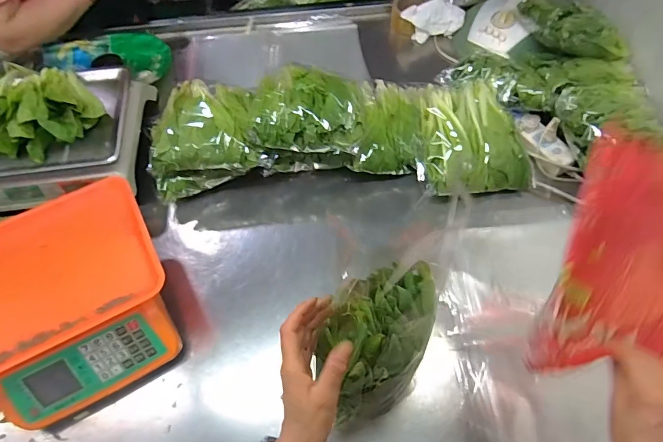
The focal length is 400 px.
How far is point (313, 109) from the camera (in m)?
0.642
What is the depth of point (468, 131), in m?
0.668
